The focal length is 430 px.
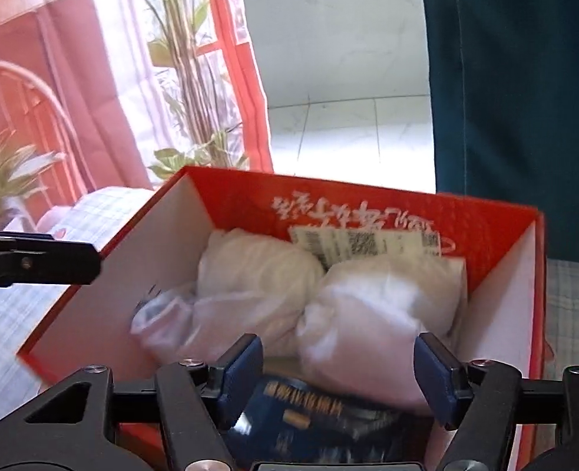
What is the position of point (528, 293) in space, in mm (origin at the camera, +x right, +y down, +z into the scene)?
(141, 35, 234)

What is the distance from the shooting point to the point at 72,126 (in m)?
0.618

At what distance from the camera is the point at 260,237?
0.385 meters

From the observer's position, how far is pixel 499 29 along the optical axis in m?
0.306

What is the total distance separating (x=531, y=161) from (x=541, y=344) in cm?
23.8

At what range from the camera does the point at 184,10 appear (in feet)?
2.485

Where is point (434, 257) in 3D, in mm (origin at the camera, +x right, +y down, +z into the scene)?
(111, 17, 326)

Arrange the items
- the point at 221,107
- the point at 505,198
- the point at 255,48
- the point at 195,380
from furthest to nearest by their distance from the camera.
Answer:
the point at 255,48, the point at 221,107, the point at 505,198, the point at 195,380

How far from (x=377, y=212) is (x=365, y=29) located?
5.639 ft

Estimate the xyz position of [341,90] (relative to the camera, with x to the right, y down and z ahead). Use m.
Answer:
(0.233, -0.680, 1.982)

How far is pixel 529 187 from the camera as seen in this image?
15.21 inches

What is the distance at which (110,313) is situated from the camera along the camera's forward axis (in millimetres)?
319

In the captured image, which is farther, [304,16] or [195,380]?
[304,16]

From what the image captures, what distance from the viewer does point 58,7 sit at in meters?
0.528

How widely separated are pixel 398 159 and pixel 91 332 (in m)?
1.386

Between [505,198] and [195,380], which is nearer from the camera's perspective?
[195,380]

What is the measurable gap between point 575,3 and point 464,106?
14.4 centimetres

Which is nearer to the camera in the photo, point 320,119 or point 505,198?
point 505,198

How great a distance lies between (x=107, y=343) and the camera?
313 millimetres

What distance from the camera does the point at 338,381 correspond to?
0.941 ft

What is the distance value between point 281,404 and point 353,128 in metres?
1.605

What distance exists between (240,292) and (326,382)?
9.6 centimetres

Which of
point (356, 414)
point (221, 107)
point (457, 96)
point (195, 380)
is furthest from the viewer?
point (221, 107)
